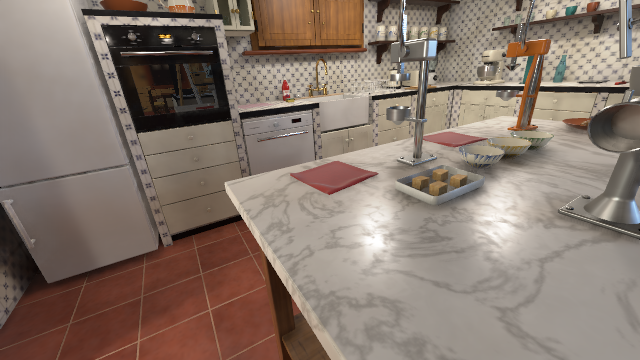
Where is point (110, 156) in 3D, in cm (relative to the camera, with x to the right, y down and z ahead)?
(-126.2, -14.2, 157.9)

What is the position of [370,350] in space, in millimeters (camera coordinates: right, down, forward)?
(59, 198, 304)

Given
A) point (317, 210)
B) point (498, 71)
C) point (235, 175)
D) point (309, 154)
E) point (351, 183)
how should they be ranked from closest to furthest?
point (317, 210), point (351, 183), point (235, 175), point (309, 154), point (498, 71)

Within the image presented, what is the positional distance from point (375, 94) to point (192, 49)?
5.529ft

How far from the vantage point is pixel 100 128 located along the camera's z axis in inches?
59.69

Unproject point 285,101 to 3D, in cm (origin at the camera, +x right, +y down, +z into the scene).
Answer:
(-33.7, -76.6, 255.9)

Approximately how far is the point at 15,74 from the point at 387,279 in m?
1.953

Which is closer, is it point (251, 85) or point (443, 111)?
point (251, 85)

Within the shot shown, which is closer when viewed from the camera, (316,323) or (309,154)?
(316,323)

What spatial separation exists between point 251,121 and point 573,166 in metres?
1.830

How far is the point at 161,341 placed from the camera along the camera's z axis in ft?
4.115

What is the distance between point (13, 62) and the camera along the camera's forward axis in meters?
1.277

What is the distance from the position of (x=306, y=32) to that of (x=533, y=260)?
8.671 ft

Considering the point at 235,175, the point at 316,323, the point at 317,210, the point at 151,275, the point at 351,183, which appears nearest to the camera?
the point at 316,323

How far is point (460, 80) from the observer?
3582mm

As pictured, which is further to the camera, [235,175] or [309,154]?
[309,154]

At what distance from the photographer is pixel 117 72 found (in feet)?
5.054

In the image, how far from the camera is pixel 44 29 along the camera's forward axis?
129.5 centimetres

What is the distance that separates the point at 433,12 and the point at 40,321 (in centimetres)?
456.0

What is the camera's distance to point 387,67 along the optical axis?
10.619 feet

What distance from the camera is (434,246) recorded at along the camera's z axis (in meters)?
0.471

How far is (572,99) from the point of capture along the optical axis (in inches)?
87.01

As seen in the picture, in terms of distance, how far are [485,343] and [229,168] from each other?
77.60 inches
